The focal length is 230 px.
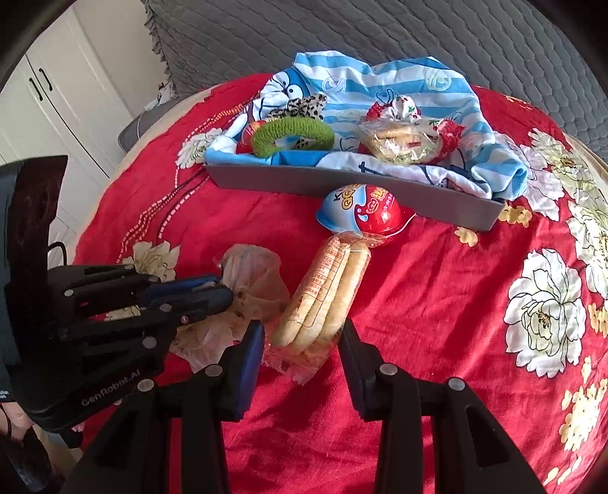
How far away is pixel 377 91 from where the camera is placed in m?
0.236

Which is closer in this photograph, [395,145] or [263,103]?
[395,145]

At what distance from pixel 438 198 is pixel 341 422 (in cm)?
16.0

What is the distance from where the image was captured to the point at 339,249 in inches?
4.90

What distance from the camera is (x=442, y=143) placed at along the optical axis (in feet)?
0.508

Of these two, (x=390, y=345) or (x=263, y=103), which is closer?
(x=390, y=345)

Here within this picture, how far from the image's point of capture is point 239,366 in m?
0.076

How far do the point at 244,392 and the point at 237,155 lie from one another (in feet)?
0.672

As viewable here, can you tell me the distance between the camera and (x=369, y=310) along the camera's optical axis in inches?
5.68

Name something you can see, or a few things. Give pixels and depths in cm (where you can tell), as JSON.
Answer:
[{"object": "blue striped cloth", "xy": [399, 87], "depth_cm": 21.9}, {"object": "green scrunchie", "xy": [292, 133], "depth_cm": 16.9}, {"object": "grey tray", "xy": [431, 201], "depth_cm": 14.8}, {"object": "leopard scrunchie", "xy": [300, 106]}]

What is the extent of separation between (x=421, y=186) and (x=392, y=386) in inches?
5.22

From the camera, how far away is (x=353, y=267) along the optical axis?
0.390 ft

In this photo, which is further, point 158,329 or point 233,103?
point 233,103

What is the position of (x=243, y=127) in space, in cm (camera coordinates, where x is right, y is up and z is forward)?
(-7.0, 16.3, 23.7)

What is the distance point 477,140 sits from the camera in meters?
0.130

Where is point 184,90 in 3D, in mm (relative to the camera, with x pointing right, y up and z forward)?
(-388, 578, 540)

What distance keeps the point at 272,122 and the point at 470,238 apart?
0.181 m

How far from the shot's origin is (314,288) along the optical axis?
0.114 metres
